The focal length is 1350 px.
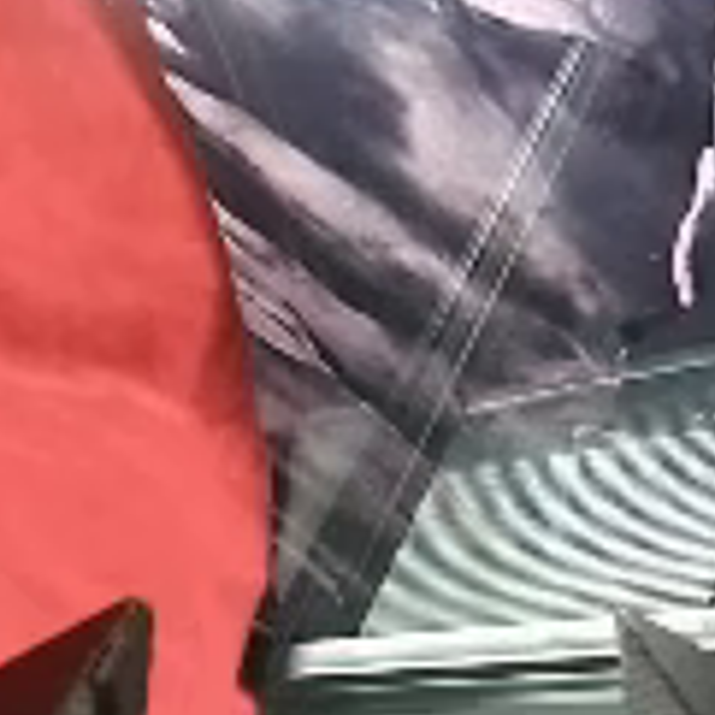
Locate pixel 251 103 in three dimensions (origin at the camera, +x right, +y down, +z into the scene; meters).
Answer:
(-0.019, -0.045, 0.245)

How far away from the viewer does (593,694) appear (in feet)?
1.069

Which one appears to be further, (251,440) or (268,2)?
(251,440)

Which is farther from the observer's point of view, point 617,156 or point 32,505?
point 32,505

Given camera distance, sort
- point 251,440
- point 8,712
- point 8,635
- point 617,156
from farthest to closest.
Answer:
point 8,635
point 251,440
point 617,156
point 8,712

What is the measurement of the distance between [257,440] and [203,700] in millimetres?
121

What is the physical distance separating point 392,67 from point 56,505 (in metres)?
0.170

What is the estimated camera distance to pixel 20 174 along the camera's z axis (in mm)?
275

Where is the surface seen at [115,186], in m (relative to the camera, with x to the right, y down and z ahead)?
(-0.047, -0.033, 0.268)

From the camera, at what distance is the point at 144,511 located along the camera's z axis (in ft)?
1.112

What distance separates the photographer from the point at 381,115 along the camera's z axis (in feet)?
0.778

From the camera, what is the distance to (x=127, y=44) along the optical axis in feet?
0.804

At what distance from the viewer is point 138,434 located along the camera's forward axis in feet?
1.043

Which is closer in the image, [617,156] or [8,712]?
[8,712]

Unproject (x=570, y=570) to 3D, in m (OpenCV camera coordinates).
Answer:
(0.048, 0.048, 0.301)

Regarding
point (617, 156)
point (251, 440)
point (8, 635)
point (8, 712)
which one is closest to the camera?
point (8, 712)

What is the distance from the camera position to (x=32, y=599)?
38.7cm

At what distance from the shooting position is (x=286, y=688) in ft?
1.225

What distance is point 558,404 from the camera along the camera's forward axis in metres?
0.269

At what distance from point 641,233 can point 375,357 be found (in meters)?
0.066

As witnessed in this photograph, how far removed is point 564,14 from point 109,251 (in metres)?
0.112

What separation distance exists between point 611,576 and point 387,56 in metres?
0.130

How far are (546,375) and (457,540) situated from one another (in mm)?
59
